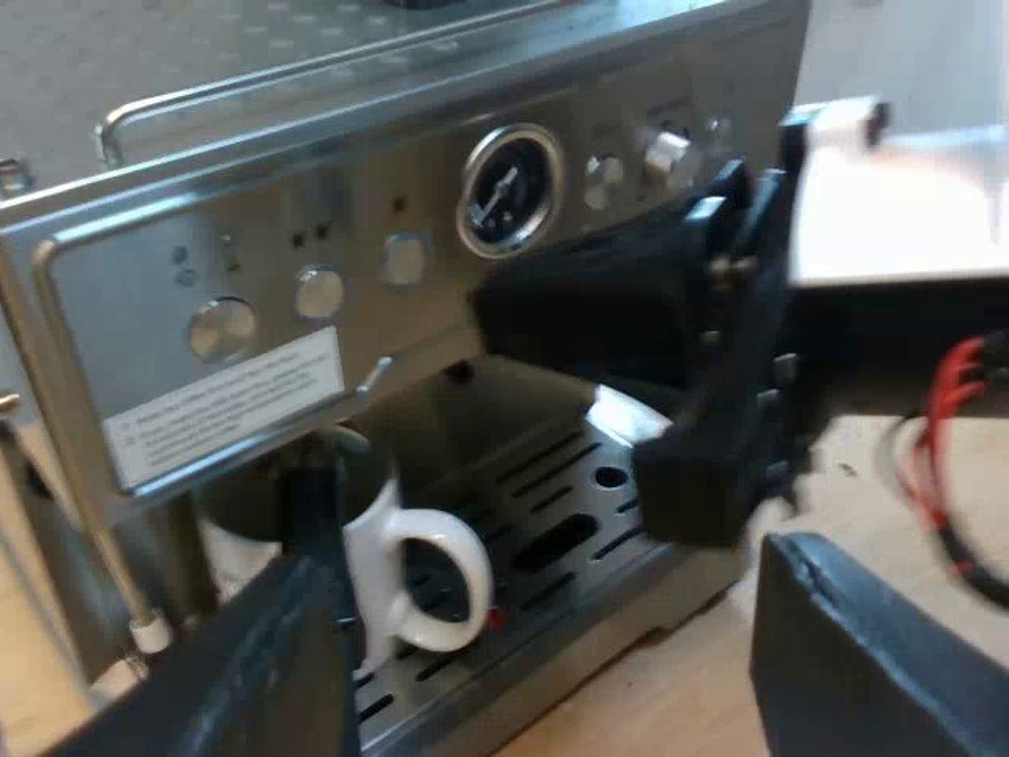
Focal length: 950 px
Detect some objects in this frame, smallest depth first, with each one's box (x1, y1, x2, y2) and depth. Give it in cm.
- silver espresso machine: [0, 0, 809, 754], 24.8 cm
- white mug: [197, 427, 492, 675], 36.9 cm

